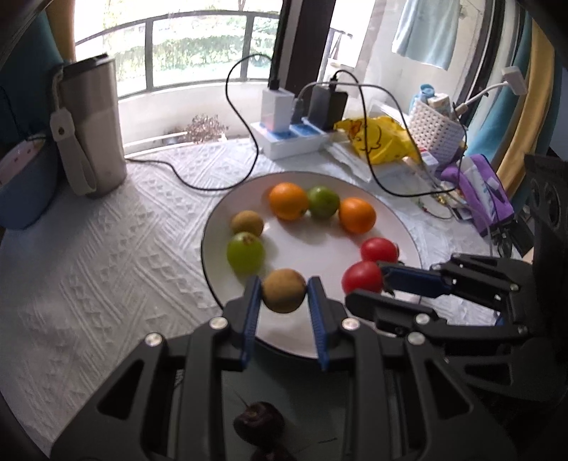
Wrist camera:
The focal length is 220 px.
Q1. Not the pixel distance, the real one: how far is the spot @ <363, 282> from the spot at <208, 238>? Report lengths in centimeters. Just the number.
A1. 10.8

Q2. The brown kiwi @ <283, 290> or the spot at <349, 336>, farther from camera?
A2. brown kiwi @ <283, 290>

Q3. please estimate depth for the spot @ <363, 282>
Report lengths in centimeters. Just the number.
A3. 12.1

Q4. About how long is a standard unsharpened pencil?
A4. A standard unsharpened pencil is about 19 centimetres long.

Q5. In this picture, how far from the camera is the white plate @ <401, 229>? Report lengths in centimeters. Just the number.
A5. 18.4

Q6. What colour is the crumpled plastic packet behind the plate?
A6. The crumpled packet is yellow.

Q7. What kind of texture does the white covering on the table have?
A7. It has a raised, quilted-looking pattern of lines.

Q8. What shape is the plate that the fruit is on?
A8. The plate is round.

